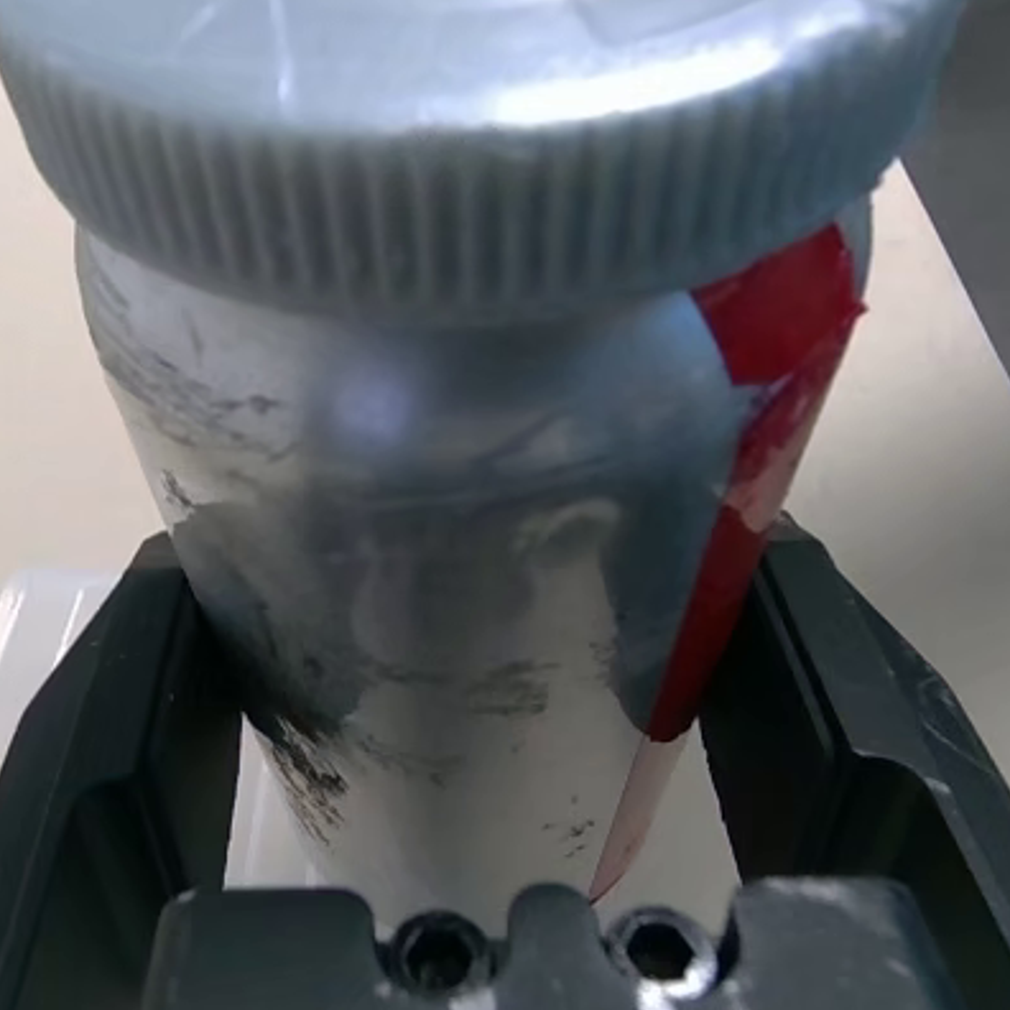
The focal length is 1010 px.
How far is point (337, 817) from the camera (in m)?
0.12
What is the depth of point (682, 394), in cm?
6.7
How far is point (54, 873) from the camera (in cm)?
8.0
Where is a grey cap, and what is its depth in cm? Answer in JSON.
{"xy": [388, 93], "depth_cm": 5.4}
